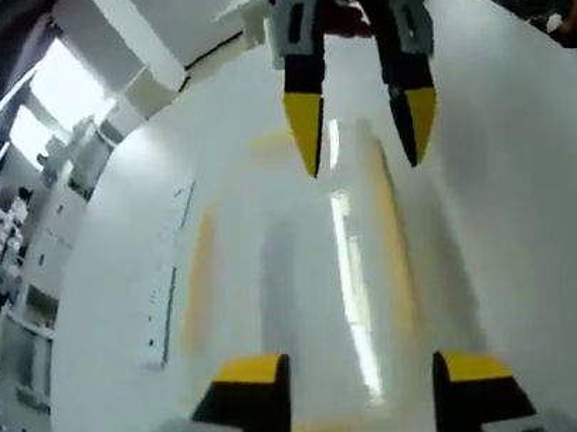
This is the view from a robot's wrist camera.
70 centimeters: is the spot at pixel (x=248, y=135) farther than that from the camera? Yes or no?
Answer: No
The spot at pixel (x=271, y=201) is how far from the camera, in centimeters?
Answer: 32.4 centimeters
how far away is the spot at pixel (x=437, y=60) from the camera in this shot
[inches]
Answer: 12.5 inches
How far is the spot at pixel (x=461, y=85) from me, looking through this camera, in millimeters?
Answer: 272 millimeters
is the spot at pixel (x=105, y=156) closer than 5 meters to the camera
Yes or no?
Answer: Yes
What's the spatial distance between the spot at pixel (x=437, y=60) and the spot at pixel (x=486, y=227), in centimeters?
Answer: 25.9 centimeters
